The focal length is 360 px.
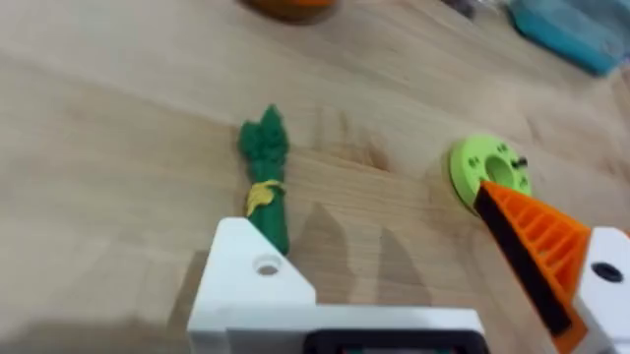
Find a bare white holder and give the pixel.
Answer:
[250, 285]

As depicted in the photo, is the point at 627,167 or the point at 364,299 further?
the point at 627,167

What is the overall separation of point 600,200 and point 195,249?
477 mm

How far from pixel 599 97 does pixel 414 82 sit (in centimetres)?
39.8

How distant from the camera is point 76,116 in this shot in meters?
0.214

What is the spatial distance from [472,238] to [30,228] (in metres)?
0.318

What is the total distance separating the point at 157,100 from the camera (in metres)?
0.240

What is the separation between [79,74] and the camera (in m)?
0.224

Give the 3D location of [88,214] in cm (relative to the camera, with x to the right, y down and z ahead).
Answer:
(-12.4, 1.9, 19.8)

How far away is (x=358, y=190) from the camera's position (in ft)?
0.936

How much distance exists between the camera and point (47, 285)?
0.180m

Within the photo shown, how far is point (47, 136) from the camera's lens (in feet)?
0.669

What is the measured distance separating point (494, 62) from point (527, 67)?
72 millimetres

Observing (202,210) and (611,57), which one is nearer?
(202,210)

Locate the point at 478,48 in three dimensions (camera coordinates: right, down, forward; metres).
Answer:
(0.213, -0.169, 0.458)

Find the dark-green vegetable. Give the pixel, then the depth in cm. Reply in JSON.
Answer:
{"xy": [263, 177], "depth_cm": 23.2}

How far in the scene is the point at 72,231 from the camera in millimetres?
192

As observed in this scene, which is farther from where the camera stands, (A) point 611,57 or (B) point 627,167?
(A) point 611,57

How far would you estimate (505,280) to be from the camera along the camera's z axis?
0.313m
